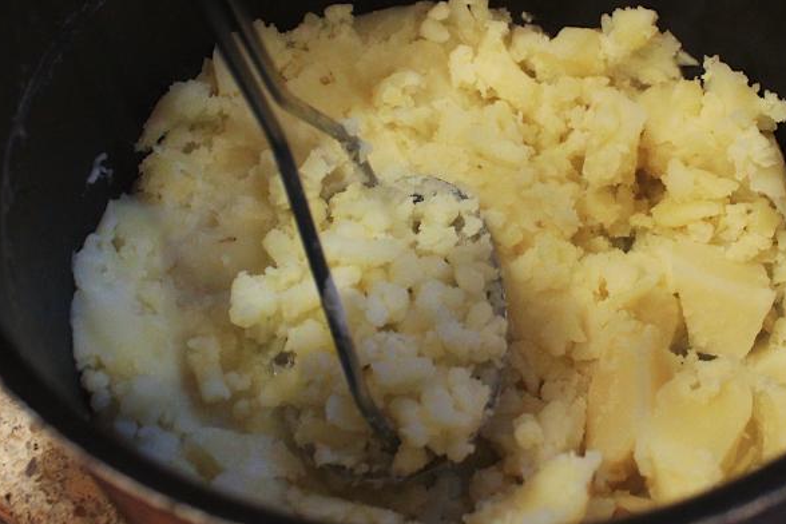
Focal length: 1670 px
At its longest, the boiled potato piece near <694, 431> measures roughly 4 centimeters.
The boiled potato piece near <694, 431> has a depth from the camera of 48 centimeters.
